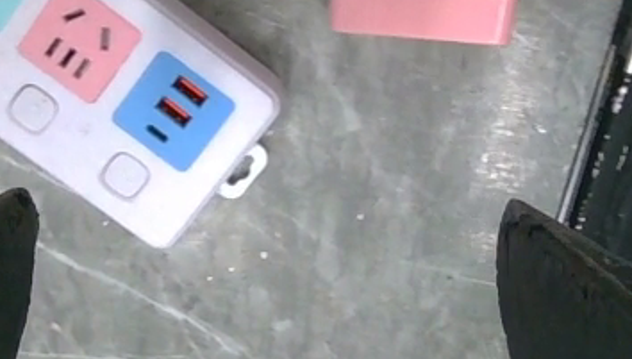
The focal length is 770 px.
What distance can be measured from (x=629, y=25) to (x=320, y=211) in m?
0.14

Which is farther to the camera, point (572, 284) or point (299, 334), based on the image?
point (299, 334)

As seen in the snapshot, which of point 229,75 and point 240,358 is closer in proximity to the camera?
point 229,75

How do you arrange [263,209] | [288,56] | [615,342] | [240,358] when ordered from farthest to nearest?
[240,358] → [263,209] → [288,56] → [615,342]

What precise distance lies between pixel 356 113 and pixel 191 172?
7.2 centimetres

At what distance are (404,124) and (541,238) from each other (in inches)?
7.66

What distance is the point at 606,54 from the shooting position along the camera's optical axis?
0.31m

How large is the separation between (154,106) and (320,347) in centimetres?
13.7

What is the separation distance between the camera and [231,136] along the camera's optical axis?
11.19 inches

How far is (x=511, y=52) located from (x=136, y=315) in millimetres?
195

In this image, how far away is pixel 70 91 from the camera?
27.9 centimetres

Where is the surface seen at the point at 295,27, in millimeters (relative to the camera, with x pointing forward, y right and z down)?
(302, -8, -60)

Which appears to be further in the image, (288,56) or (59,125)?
(288,56)

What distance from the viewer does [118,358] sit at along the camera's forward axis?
350mm

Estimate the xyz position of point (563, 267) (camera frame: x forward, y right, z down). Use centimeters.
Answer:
(11.3, 3.5, 1.2)

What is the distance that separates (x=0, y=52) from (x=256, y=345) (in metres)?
0.17

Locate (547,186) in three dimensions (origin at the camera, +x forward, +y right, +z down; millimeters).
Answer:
(325, 96, 3)

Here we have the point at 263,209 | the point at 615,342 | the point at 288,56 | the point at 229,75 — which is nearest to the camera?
the point at 615,342

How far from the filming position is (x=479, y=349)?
35.0cm

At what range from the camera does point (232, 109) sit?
281 mm

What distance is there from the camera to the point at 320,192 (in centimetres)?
32.5

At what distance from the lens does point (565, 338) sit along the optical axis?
0.11 m

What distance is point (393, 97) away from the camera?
1.023ft
